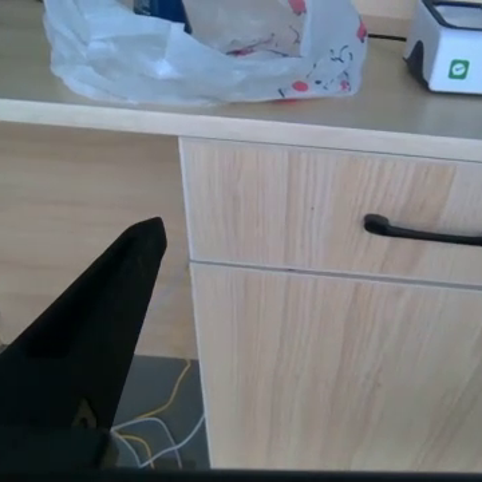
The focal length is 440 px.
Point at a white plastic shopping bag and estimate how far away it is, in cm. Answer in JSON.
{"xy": [206, 48], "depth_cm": 27.0}
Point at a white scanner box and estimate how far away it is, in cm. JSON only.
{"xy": [473, 43], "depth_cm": 40.0}
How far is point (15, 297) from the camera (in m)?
1.165
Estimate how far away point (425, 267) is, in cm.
42.8
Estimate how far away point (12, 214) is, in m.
0.989
